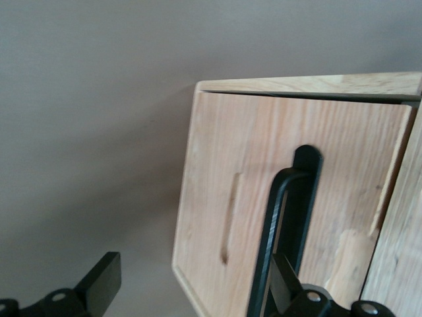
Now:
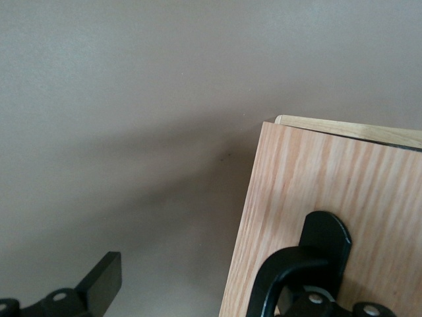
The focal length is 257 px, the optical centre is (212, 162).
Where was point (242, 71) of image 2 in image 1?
[157, 39]
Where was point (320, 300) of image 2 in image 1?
on the gripper
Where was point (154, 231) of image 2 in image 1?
[83, 200]
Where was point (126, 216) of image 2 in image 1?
[50, 187]
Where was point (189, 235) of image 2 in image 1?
[121, 202]
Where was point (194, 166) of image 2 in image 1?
[118, 133]
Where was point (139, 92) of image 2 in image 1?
[48, 59]
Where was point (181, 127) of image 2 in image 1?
[99, 94]
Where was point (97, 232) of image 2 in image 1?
[19, 204]
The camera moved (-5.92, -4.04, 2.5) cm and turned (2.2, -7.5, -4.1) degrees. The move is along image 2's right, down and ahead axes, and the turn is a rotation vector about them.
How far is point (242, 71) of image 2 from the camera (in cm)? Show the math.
Same point in image 1: (157, 39)
Lens distortion: small
Corrected for the turn = (157, 39) rotated by (-2.2, 7.5, 4.1) degrees = (200, 51)
Disparity in x = 200 - 242 = -42 px
Pixels from centre = 200 - 212 = -12 px
Depth = (focal length * move right - pixels from centre * move ahead) / disparity = (257 * (-5.92) - (-12) * 2.5) / (-42) = (-1521.44 - (-30)) / (-42) = -1491.44 / (-42) = 35.5 cm
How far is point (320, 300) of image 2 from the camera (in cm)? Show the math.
Same point in image 1: it moves with the camera, so can't triangulate
Estimated depth ≈ 10.1 cm
